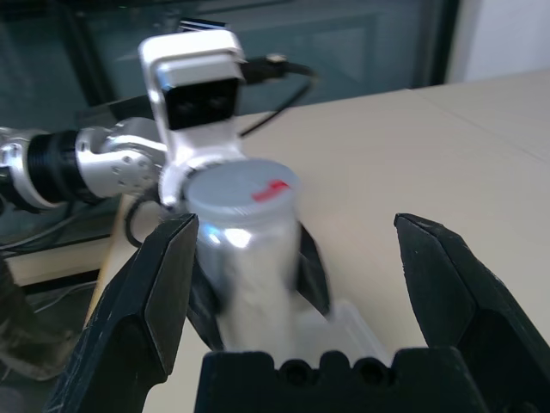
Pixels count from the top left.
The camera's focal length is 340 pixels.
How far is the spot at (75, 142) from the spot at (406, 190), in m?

0.356

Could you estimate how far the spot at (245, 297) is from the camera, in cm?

16.2

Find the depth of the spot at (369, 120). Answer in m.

0.626

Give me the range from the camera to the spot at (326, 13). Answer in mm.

1056

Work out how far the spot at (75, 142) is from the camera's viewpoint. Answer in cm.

24.8

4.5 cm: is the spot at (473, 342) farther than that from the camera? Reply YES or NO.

YES

